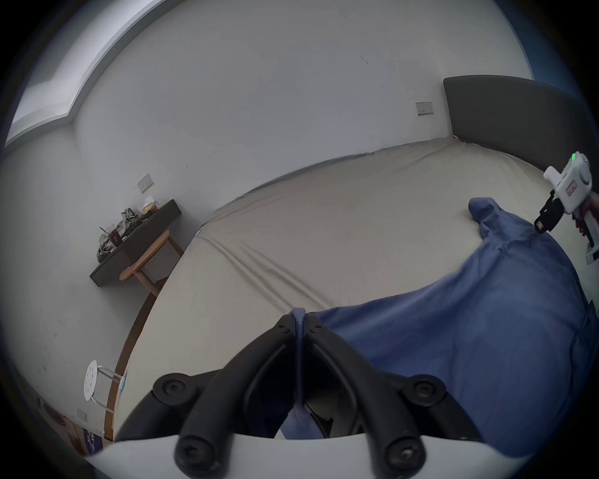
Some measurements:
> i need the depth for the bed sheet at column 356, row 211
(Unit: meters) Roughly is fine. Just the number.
0.52
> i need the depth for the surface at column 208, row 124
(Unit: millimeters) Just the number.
878
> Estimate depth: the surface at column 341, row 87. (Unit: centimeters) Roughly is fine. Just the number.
81
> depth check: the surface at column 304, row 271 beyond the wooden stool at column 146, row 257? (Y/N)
N
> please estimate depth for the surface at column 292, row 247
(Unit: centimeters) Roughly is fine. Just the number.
50
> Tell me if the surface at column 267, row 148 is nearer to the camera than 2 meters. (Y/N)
Y
